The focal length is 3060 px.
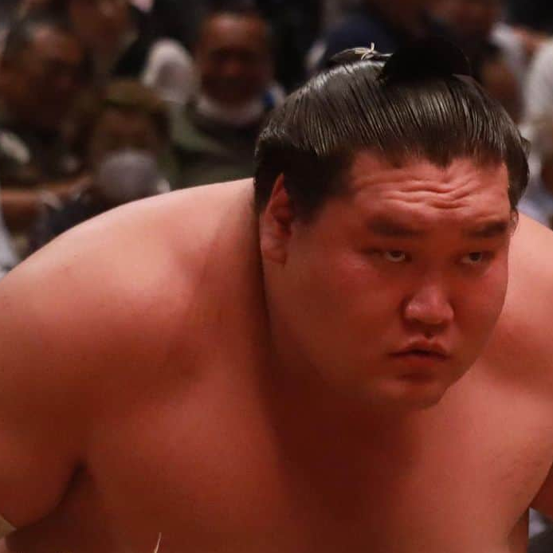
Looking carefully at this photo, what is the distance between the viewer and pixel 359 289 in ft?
8.30

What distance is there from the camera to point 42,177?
695 cm

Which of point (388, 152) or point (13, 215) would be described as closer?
point (388, 152)

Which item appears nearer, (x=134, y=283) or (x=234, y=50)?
(x=134, y=283)

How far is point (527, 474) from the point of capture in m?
3.00

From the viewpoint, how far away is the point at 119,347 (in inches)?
108

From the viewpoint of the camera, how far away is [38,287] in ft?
9.04

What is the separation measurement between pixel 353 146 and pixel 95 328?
0.32 metres

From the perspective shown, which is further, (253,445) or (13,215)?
(13,215)

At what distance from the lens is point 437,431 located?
9.69 feet

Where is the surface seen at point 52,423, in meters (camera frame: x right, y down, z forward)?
(-0.20, 0.13, 2.76)

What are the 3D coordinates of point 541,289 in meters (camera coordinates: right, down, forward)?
(0.26, 0.01, 2.98)

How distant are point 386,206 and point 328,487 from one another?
0.49 m

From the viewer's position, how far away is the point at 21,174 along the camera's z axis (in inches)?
274

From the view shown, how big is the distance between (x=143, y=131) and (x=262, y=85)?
743 millimetres

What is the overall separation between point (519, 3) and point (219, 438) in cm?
630

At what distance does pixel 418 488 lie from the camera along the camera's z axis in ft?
9.63

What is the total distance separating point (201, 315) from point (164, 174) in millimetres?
3795

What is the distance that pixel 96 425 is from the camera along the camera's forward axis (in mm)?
2799

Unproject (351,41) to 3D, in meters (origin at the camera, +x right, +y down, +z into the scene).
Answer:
(0.18, -0.57, 7.40)

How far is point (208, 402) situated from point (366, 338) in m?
0.32
